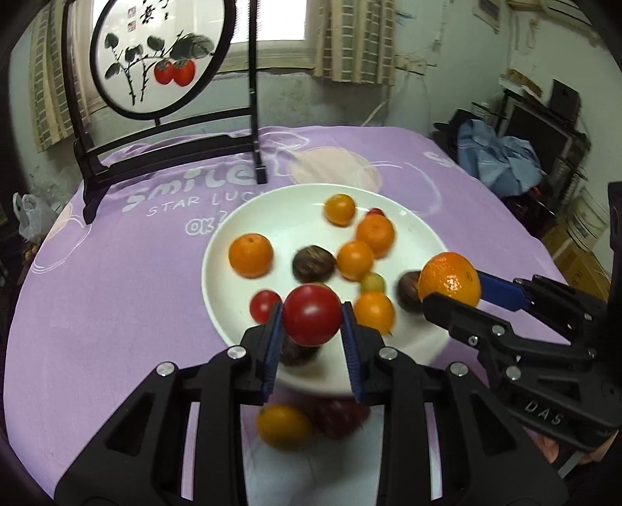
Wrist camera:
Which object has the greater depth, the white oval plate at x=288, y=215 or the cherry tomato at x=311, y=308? I think the white oval plate.
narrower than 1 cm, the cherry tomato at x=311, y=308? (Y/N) N.
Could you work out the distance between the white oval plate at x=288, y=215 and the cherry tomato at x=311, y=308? The distance is about 198 mm.
